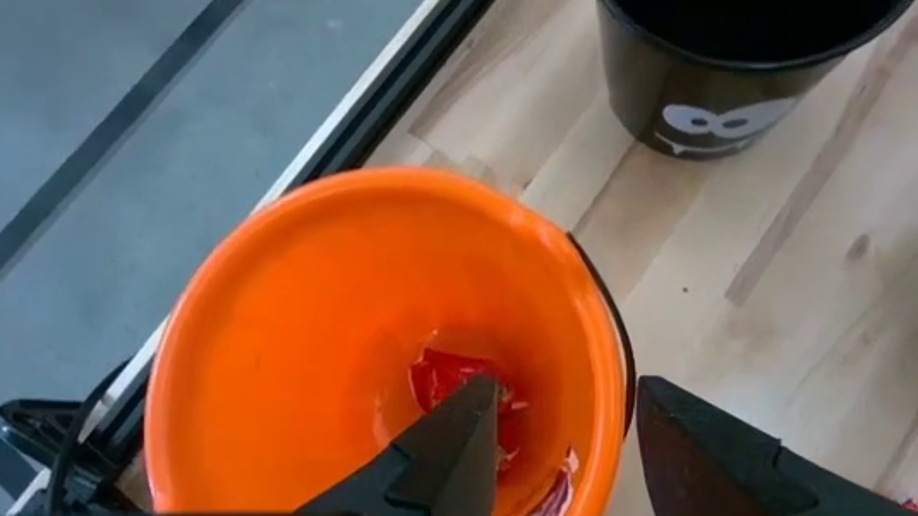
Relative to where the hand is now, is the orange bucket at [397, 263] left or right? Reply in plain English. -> Relative to the gripper, the orange bucket is on the left.
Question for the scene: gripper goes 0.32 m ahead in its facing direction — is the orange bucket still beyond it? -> no
